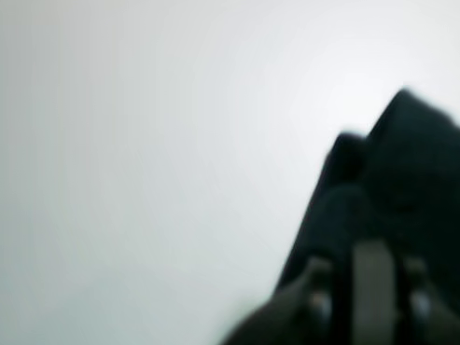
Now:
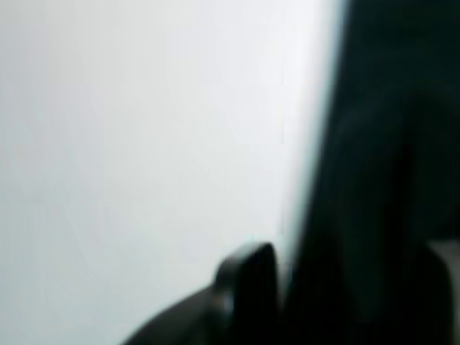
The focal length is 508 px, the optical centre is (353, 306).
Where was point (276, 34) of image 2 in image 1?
[188, 213]
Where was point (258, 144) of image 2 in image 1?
[149, 325]
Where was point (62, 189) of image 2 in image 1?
out of view
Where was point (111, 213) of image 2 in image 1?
out of view
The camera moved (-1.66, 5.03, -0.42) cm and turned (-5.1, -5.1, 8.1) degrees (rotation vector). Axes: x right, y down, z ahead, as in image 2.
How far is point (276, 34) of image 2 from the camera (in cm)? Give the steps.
Match in image 1: (188, 213)
Lens distortion: small
Corrected for the turn = (188, 213) rotated by (5.1, 5.1, -8.1) degrees = (220, 190)
Disparity in y = 190 - 34 = 156 px
Pixels from centre = 190 - 306 = -116 px
Depth = (focal length * move down - pixels from centre * move ahead) / disparity = (508 * 5.03 - (-116) * (-0.42)) / 156 = (2555.24 - 48.72) / 156 = 2506.52 / 156 = 16.1 cm
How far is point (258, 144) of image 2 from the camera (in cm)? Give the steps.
Match in image 1: (149, 325)
Lens distortion: small
Corrected for the turn = (149, 325) rotated by (5.1, 5.1, -8.1) degrees = (201, 305)
Disparity in y = 305 - 144 = 161 px
Pixels from centre = 305 - 306 = -1 px
Depth = (focal length * move down - pixels from centre * move ahead) / disparity = (508 * 5.03 - (-1) * (-0.42)) / 161 = (2555.24 - 0.42) / 161 = 2554.82 / 161 = 15.9 cm
